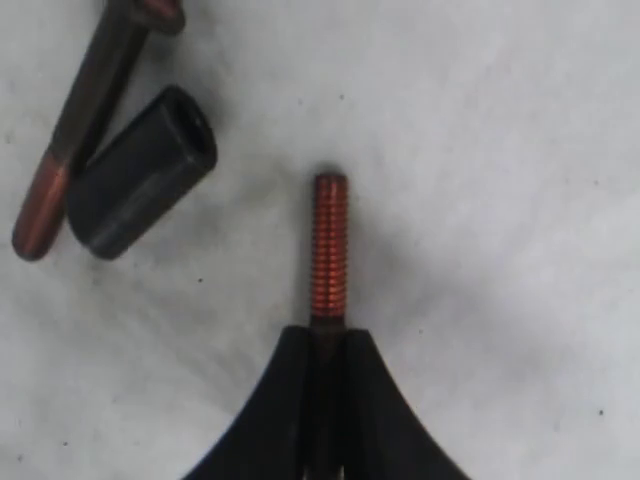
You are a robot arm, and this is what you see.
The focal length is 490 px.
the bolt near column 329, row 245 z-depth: 11.2 cm.
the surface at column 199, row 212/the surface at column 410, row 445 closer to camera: The surface at column 410, row 445.
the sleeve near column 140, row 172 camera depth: 10.5 cm.
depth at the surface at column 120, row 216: 10.9 cm.
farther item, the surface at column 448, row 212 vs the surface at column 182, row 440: The surface at column 182, row 440.
